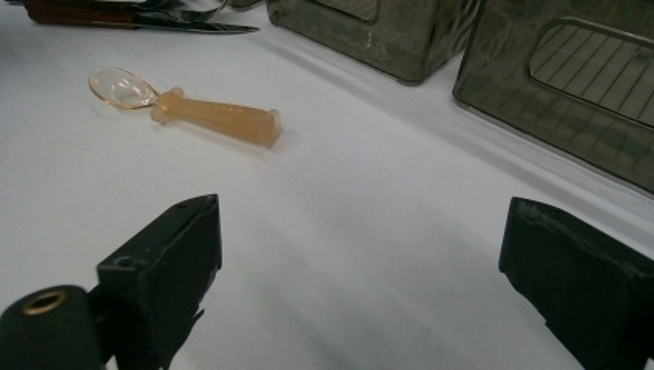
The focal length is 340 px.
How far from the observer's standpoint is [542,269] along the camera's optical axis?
0.077 metres

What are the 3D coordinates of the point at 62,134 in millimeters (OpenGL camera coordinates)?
(-162, 31, -204)

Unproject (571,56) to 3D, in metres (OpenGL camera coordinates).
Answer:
(0.169, 0.089, -0.230)

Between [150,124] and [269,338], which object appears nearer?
[269,338]

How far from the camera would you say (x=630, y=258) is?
6.1 cm

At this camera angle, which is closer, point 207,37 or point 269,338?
point 269,338

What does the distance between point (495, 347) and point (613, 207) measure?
3.69 inches

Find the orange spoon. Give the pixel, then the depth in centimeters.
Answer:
(201, 111), 19.5 centimeters

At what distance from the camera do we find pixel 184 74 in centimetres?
24.0

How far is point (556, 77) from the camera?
0.215 metres

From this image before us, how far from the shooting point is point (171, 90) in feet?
0.688

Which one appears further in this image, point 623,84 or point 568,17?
point 623,84

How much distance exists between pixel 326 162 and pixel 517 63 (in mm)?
108

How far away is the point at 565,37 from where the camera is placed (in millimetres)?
246

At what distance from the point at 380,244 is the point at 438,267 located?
0.085ft

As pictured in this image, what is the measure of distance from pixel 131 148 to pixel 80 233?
0.185ft

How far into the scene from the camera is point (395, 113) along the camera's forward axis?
20.2cm

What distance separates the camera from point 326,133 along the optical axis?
0.194 metres
